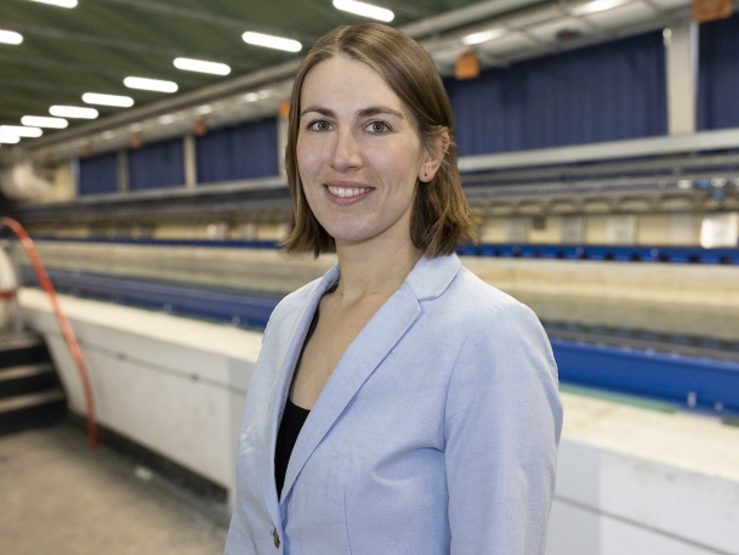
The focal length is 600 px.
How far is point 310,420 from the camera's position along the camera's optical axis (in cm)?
89

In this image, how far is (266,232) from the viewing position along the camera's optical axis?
7902 millimetres

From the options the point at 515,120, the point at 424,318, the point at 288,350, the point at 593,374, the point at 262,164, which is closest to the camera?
the point at 424,318

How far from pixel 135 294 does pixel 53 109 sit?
3.95 m

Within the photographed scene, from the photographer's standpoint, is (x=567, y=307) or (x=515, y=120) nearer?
(x=567, y=307)

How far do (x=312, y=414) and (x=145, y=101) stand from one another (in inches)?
307

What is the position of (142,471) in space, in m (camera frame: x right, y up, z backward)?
(-1.41, -1.21, -3.70)

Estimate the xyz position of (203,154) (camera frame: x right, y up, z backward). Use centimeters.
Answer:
(-260, 191, -929)

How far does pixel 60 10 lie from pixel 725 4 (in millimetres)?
4453

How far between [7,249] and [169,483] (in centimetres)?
286

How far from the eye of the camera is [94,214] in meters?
11.2

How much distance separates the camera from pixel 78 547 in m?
2.88

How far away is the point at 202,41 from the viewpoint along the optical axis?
5.20 meters

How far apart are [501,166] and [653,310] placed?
6.04 feet

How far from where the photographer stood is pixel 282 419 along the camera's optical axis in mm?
1020

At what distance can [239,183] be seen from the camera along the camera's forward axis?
25.5 feet

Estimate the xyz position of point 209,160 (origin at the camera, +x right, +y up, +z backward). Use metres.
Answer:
(-2.47, 1.80, -9.18)

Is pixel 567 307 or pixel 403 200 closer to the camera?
pixel 403 200

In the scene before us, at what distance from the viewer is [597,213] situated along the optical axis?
4634 mm

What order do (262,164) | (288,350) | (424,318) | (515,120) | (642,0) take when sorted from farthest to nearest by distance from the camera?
(262,164), (515,120), (642,0), (288,350), (424,318)

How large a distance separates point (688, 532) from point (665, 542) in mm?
74

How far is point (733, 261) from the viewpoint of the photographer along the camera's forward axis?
11.9 ft
